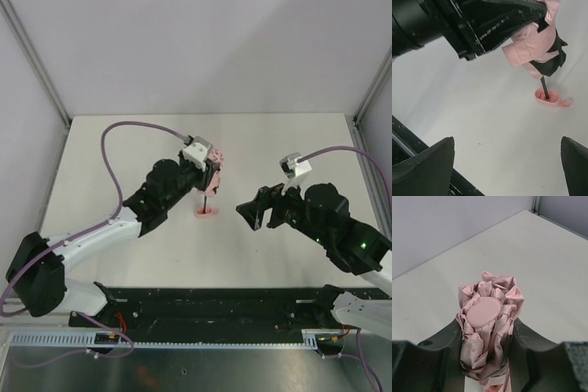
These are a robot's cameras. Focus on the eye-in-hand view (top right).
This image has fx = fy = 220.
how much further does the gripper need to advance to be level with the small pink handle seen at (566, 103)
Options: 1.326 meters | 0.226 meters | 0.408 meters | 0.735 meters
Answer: 0.226 meters
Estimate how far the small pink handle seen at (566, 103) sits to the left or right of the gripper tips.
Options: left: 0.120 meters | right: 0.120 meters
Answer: right: 0.120 meters
